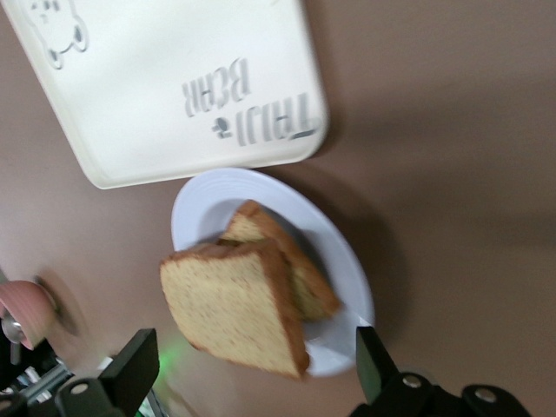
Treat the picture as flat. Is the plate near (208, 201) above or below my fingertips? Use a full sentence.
In the picture, the plate near (208, 201) is above the fingertips.

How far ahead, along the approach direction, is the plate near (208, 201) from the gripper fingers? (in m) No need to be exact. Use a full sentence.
Ignoring sideways offset, the plate near (208, 201) is ahead of the fingertips along the tool axis by 0.15 m.

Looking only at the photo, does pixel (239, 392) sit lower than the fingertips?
Yes.

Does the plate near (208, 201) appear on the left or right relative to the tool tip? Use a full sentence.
In the photo, the plate near (208, 201) is found to the left of the gripper.

